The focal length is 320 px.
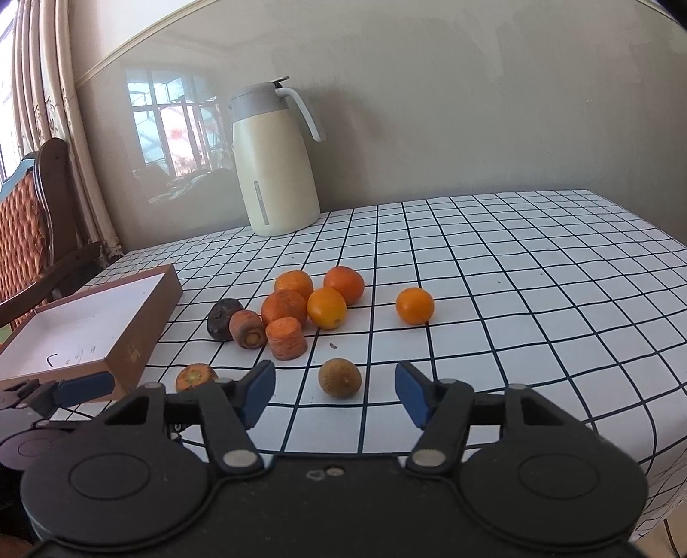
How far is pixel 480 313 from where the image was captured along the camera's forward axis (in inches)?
10.04

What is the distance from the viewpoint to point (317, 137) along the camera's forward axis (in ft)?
1.574

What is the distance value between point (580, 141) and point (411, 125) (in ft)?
1.250

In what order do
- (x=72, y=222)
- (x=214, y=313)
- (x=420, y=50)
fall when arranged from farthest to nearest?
1. (x=72, y=222)
2. (x=420, y=50)
3. (x=214, y=313)

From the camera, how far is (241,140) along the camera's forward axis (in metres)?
0.484

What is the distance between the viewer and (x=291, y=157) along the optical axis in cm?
50.1

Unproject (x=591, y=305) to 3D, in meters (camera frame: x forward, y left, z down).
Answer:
(0.222, -0.229, 0.013)

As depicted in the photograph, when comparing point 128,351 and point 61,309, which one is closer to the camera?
point 128,351

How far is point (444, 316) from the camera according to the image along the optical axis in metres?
0.265

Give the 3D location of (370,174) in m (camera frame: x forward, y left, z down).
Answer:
(0.601, -0.067, -0.231)

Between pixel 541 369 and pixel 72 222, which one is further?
pixel 72 222

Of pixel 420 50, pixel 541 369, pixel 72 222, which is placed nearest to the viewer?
pixel 541 369

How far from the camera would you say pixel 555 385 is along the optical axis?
168mm

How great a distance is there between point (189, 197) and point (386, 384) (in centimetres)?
66.7

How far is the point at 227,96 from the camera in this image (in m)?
0.557

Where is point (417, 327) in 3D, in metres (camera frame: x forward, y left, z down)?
(0.258, -0.067, 0.030)

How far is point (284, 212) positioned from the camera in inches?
20.79

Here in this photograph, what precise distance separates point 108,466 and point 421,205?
1.918 feet

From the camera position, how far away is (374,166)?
0.594m

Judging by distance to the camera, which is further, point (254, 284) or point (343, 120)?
point (343, 120)

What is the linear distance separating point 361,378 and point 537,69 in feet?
2.202

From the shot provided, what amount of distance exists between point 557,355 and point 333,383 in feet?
0.533

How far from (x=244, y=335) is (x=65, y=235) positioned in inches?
29.57
